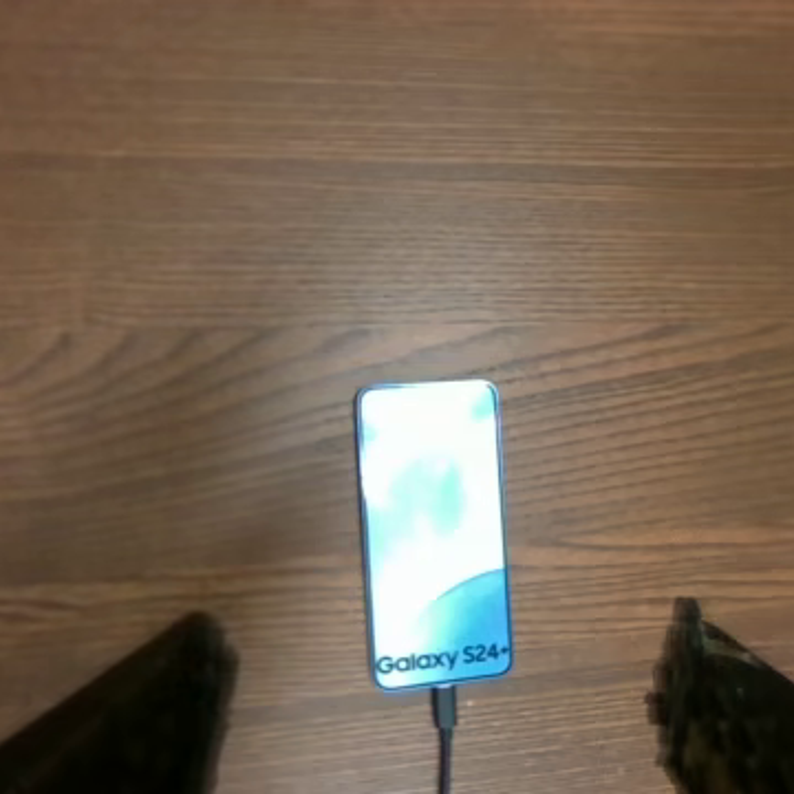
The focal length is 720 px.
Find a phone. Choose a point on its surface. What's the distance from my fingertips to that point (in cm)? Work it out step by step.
Where the fingertips would meet: pixel (449, 652), depth ~ 9.5 cm
Phone: pixel (426, 422), depth ~ 37.8 cm
Forward = object depth - fingertip depth = 37.8 - 9.5 = 28.3 cm
Right of the fingertips ~ -1.5 cm
Down from the fingertips ~ -2.1 cm
Distance = sqrt(forward**2 + right**2 + down**2) = sqrt(28.3**2 + (-1.5)**2 + (-2.1)**2) = 28.4 cm
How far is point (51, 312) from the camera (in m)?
0.35
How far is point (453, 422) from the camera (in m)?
0.38
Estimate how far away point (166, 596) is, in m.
0.35
